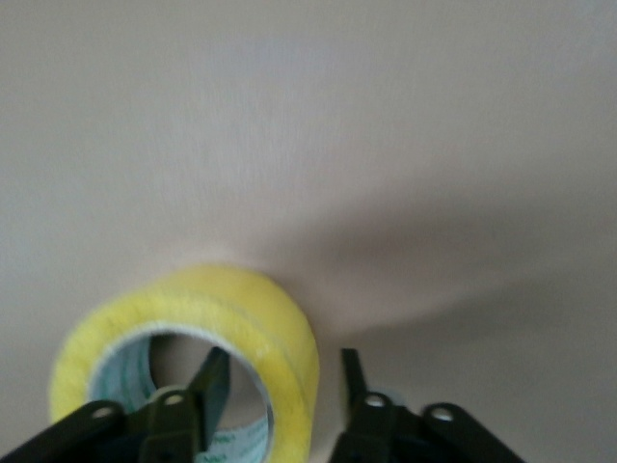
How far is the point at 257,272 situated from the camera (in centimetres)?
19.2

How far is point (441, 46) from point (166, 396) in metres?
0.18

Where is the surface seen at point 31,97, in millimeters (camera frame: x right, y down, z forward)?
(-145, -70, 192)

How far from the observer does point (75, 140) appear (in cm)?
19.2

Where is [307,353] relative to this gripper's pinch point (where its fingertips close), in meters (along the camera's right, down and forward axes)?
(0.009, -0.006, 0.003)

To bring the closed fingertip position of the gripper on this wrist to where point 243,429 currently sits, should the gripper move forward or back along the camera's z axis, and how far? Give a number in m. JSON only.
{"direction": "forward", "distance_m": 0.026}

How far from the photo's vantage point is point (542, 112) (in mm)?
171

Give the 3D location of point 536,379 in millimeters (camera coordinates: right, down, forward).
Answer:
(112, 73, 184)

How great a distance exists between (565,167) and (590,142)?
0.60 inches

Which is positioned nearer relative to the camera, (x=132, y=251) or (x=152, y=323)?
(x=152, y=323)

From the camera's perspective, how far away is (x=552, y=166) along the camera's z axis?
173 millimetres

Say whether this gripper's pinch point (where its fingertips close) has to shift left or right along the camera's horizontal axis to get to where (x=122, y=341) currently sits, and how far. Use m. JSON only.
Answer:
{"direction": "left", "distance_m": 0.062}

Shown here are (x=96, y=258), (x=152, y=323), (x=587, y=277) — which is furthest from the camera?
(x=96, y=258)

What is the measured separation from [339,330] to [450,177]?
9.4 cm

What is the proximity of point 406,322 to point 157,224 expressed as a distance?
0.452 ft

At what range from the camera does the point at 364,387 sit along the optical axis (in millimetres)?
125

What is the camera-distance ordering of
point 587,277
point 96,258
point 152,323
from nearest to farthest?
1. point 152,323
2. point 587,277
3. point 96,258

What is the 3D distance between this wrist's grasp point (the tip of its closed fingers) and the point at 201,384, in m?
0.05

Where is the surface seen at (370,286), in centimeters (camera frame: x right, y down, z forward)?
(3.0, 2.7, 19.0)

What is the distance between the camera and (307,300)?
19.2 cm

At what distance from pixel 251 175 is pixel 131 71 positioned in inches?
3.11

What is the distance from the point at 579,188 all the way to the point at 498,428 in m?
0.12

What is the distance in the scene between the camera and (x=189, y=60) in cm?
18.2

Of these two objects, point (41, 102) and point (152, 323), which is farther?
point (41, 102)

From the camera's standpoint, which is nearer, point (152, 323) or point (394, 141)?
point (152, 323)

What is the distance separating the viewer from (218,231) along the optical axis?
0.19m

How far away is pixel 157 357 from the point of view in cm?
19.8
